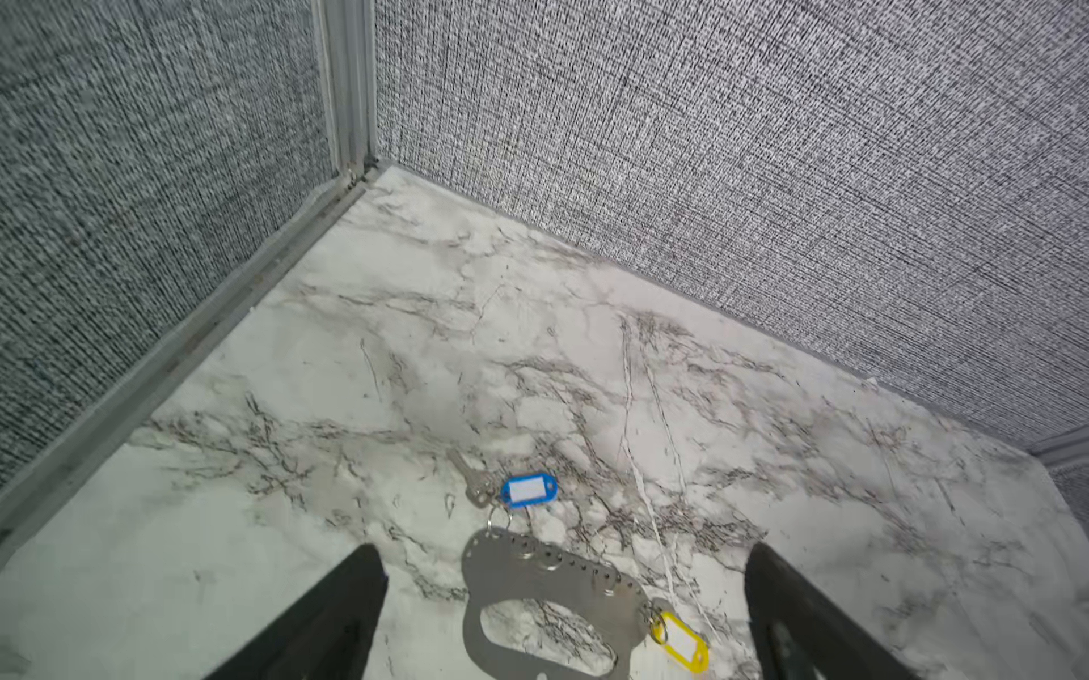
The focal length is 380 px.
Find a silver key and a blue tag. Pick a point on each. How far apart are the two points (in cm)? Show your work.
Silver key: pixel (471, 479), depth ≈ 30.8 cm
Blue tag: pixel (528, 489), depth ≈ 31.8 cm
Gap across the image ≈ 4.6 cm
Depth gap = 31.8 − 30.8 = 1.0 cm
Distance = √(gap across the image² + depth gap²) = √(4.6² + 1.0²) = 4.7 cm
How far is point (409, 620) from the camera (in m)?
0.248
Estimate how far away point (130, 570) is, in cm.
21.8
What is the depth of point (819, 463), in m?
0.454
